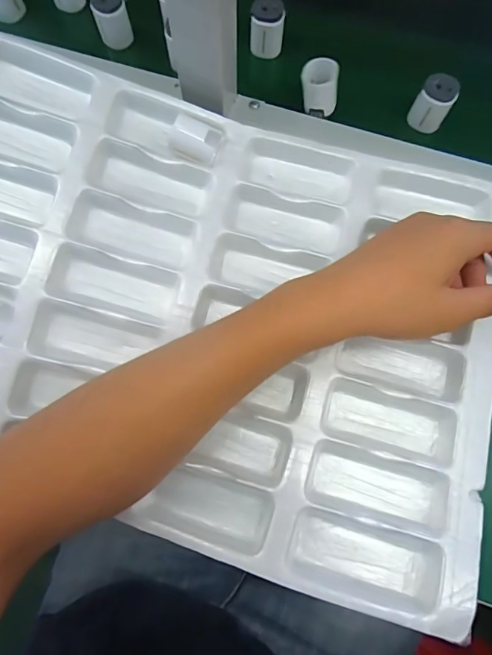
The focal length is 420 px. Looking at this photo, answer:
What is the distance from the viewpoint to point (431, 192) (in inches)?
13.65

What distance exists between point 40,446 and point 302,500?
0.167 m

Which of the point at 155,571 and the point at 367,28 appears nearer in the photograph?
the point at 155,571

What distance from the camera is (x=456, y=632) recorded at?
25.1 cm

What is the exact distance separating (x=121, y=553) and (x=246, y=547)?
22.0cm

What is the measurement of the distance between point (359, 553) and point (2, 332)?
11.26 inches

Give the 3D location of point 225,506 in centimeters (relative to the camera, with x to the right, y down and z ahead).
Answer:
(-1.5, 12.6, 30.0)

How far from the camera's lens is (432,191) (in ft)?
1.136

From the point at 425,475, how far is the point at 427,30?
0.932 m

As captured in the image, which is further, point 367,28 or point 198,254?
point 367,28

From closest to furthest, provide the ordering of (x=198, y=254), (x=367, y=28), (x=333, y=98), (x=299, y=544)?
(x=299, y=544) < (x=198, y=254) < (x=333, y=98) < (x=367, y=28)

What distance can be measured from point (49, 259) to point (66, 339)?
60 mm

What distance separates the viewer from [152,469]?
262mm

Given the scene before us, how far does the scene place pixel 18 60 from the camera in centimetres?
31.4

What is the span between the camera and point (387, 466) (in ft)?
0.999

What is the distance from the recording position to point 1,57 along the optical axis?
0.310 m

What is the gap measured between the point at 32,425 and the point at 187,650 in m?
0.243

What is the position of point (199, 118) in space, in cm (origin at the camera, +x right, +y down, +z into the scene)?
(-3.6, -16.2, 32.2)

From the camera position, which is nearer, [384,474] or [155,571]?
[384,474]

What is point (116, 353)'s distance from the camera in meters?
0.324

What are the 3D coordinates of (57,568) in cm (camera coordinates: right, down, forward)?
(-19.8, 25.3, 44.9)

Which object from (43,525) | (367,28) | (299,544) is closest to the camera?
(43,525)

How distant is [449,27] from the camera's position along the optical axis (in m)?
0.831
